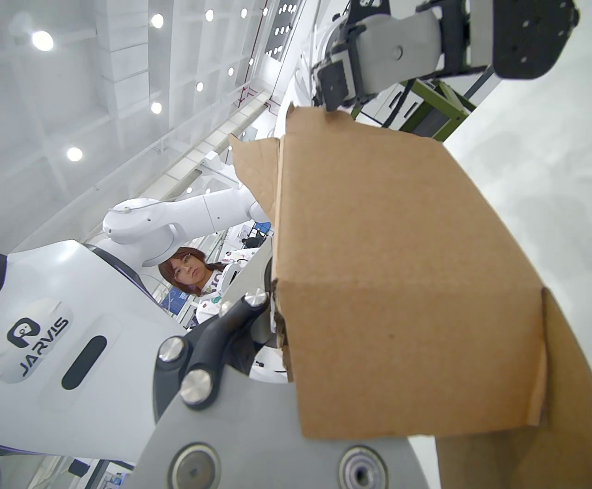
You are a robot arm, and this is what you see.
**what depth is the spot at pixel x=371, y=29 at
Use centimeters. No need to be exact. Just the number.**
14

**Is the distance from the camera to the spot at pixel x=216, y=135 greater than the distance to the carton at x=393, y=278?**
Yes

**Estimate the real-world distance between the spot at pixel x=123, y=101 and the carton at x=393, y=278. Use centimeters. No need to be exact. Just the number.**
566

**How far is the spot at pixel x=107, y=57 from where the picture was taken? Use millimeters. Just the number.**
3421

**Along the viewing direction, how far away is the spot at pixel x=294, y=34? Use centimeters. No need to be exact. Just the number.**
553

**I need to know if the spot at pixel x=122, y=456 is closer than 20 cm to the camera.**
No

